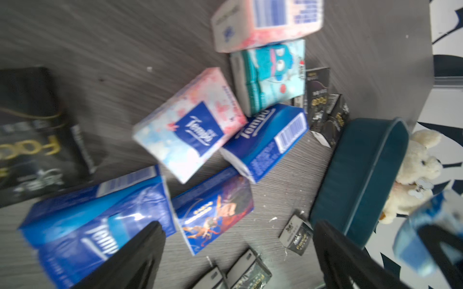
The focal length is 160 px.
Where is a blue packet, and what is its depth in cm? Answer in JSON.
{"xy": [264, 141], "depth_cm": 13.3}
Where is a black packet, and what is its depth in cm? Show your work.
Pixel: (45, 160)
Edge pixels: (47, 69), (47, 193)
Span in the image = 193 - 69 = 124 px
Real span ≈ 6.3 cm
Distance from the camera = focal length · real span / span in the image = 160 · 6.3 / 124 = 8.1 cm
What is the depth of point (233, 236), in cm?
21.2
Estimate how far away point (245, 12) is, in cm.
9.7
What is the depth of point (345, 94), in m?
0.27
